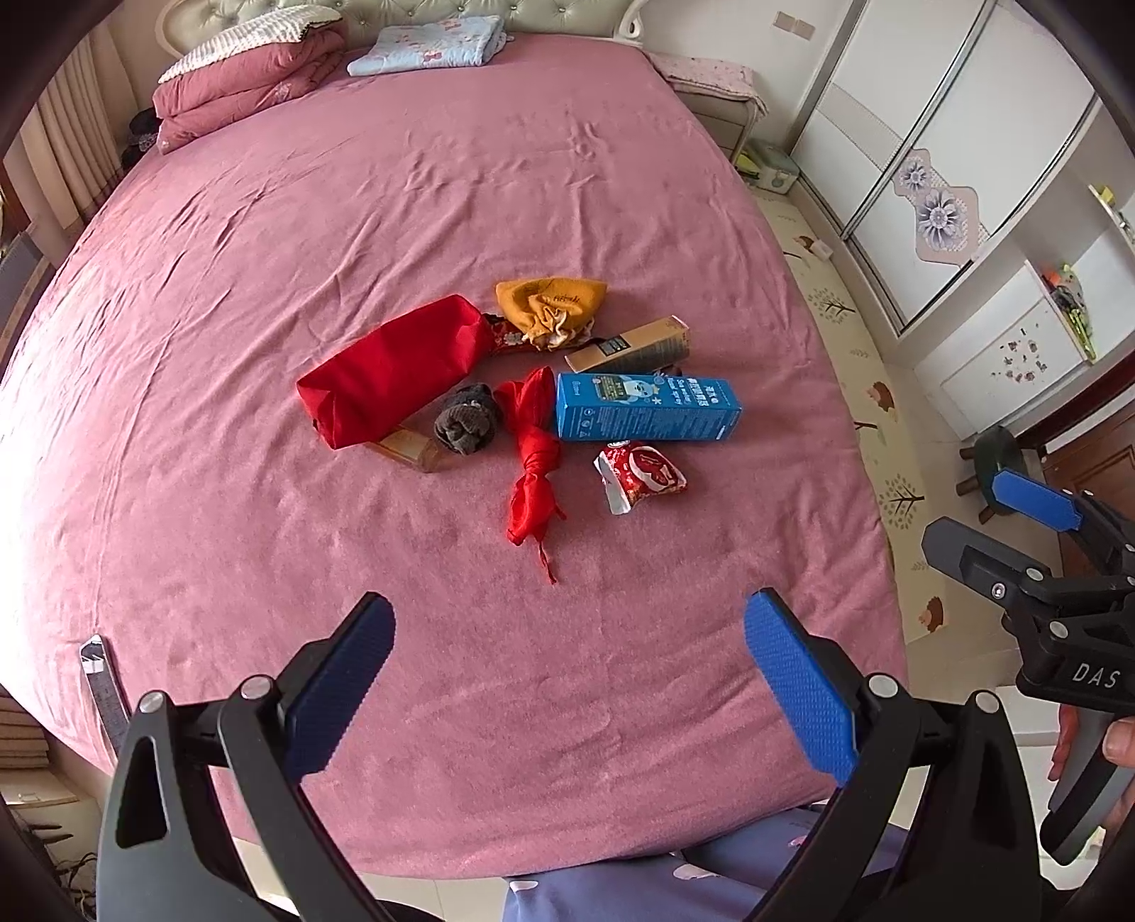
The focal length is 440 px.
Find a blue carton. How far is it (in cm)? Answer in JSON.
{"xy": [596, 408], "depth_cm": 37.2}
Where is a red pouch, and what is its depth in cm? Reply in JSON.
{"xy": [419, 353], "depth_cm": 39.4}
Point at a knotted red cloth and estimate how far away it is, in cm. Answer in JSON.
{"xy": [526, 401], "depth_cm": 39.7}
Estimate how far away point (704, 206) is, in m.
0.613
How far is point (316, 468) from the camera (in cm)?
38.1
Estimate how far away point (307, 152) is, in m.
0.599
